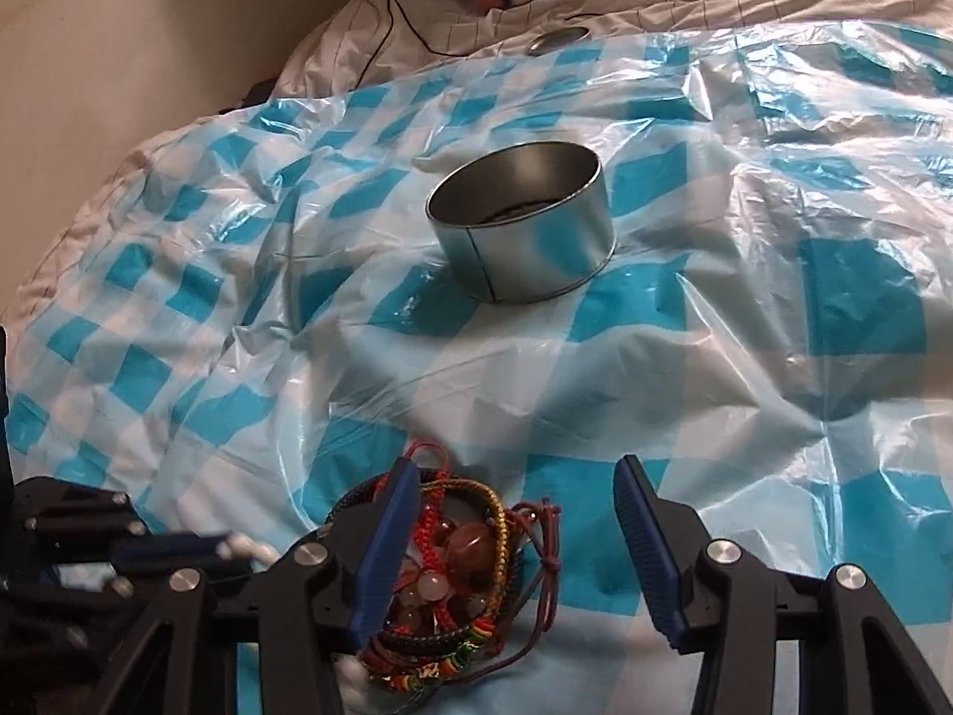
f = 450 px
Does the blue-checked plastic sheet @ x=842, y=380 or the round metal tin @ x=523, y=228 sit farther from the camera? Of the blue-checked plastic sheet @ x=842, y=380 and the round metal tin @ x=523, y=228, the camera is farther from the round metal tin.
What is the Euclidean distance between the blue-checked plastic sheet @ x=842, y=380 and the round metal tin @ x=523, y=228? The actual distance between the blue-checked plastic sheet @ x=842, y=380 and the round metal tin @ x=523, y=228 is close to 0.154 metres.
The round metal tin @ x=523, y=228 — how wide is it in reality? From the image, the width of the round metal tin @ x=523, y=228 is estimated at 0.091 metres.
